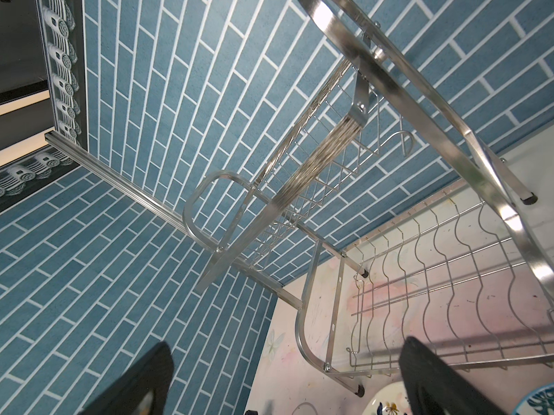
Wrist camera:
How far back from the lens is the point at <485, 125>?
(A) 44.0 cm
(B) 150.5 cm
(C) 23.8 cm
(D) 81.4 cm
A

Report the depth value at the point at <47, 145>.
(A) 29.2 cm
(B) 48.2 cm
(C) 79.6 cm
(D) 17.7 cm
C

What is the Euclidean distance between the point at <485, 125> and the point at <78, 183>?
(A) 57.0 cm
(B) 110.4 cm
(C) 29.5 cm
B

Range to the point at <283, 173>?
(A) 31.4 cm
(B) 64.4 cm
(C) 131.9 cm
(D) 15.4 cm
B

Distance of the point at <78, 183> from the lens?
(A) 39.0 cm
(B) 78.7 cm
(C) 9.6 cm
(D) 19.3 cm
B

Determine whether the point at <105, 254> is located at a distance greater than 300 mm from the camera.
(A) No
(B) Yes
B

